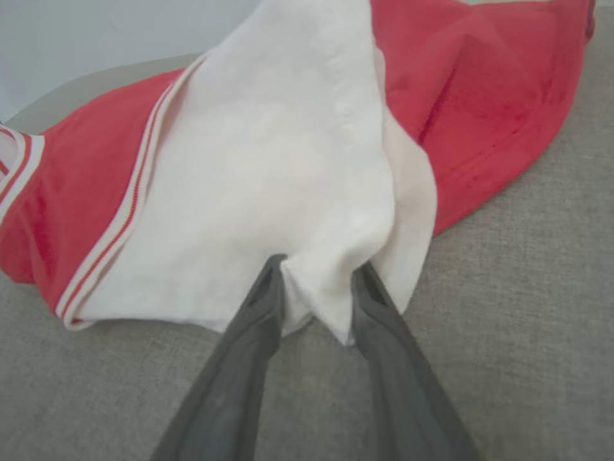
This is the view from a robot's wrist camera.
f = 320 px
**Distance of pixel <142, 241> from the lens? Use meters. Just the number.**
0.125

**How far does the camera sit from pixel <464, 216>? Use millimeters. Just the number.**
108

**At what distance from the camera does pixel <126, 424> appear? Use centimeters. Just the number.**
10.7

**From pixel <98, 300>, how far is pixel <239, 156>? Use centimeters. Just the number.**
8.0

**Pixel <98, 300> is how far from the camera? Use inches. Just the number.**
4.9

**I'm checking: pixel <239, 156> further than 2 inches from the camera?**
yes

